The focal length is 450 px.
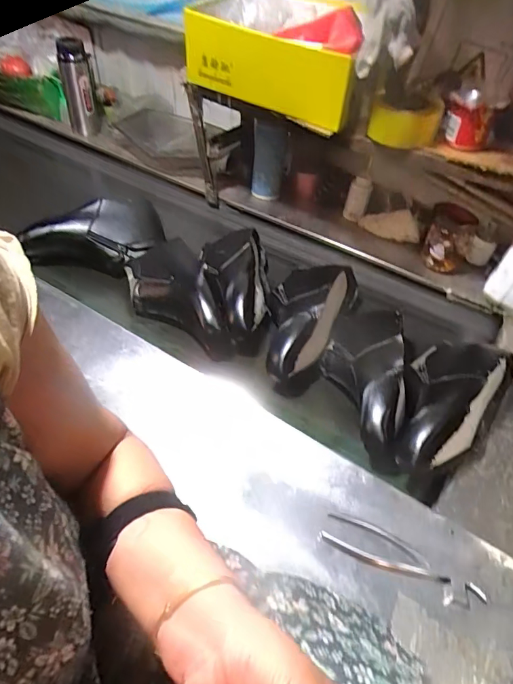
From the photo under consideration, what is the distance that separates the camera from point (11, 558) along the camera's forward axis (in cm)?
22.8

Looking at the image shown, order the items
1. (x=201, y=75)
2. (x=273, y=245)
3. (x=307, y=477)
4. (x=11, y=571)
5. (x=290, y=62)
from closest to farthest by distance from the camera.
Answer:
(x=11, y=571), (x=307, y=477), (x=290, y=62), (x=201, y=75), (x=273, y=245)

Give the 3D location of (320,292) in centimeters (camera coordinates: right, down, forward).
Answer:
(10.9, -8.4, 76.9)

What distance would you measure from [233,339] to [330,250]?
14.23 inches

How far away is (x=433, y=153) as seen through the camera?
759 mm

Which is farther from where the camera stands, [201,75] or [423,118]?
[201,75]

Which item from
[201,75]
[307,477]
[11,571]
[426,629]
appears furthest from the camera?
[201,75]

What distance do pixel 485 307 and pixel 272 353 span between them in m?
0.474

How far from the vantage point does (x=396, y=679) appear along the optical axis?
362mm

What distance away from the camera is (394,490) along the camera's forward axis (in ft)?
1.972

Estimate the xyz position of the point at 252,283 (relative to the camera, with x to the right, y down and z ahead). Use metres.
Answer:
(-0.008, -0.104, 0.816)

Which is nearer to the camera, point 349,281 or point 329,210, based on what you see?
point 349,281

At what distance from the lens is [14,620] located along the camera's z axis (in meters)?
0.240

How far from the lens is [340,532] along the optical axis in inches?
22.09

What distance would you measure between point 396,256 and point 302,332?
422 mm

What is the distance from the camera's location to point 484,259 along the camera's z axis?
987mm

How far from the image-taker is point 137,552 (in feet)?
1.036

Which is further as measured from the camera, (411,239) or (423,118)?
(411,239)

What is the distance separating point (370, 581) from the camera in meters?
0.528

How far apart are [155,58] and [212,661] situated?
4.095ft

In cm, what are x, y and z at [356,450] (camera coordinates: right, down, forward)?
(14.3, 15.6, 65.1)

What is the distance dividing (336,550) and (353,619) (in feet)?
0.355

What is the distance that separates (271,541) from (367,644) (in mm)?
177
